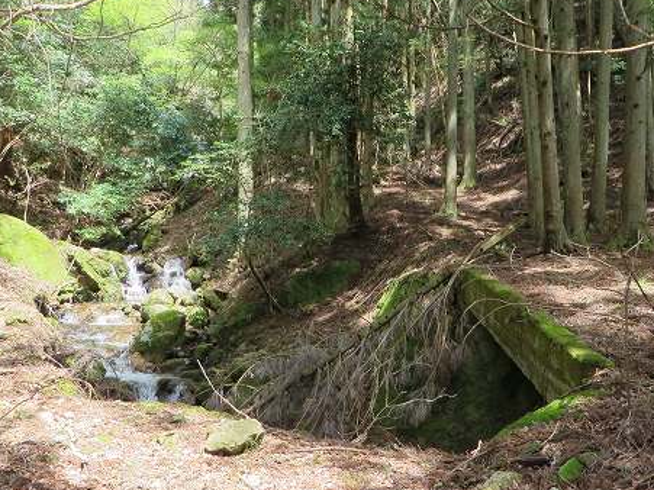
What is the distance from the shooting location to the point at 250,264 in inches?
408

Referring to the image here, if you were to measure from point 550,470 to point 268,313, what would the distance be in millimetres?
7761

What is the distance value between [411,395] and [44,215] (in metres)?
14.5

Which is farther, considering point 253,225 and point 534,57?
point 253,225

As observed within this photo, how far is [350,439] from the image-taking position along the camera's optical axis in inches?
202

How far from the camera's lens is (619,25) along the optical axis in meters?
10.6

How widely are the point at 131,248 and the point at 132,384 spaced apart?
31.5 feet

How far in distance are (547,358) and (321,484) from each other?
2.20m

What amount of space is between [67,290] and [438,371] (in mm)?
9220

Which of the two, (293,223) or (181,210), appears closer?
(293,223)

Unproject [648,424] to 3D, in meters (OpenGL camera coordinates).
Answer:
(1.86, -1.03, -3.25)

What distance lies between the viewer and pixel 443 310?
6137 millimetres

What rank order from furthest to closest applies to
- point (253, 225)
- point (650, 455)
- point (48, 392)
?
point (253, 225), point (48, 392), point (650, 455)

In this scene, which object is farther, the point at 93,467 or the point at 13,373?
the point at 13,373

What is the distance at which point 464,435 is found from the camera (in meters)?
5.51

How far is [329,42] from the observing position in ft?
33.6

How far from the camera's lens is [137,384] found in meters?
8.72

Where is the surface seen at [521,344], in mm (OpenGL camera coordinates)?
(1806, -922, -5233)

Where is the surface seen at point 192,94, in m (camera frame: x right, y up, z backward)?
(-5.28, 5.89, -22.20)

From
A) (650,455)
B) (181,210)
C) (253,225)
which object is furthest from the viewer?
(181,210)

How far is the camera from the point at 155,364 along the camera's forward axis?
9.90m

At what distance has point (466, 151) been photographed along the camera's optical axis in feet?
49.7

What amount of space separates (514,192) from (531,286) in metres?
8.64
